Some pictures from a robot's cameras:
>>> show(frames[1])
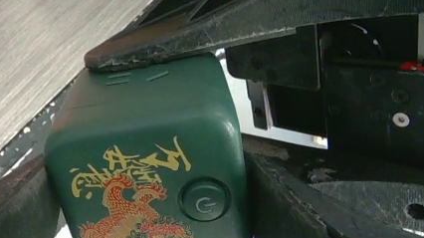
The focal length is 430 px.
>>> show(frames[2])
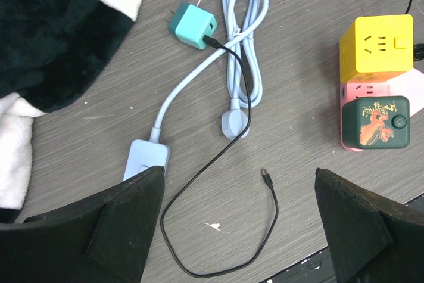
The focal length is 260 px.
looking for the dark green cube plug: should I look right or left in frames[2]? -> right
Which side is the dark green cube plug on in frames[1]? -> left
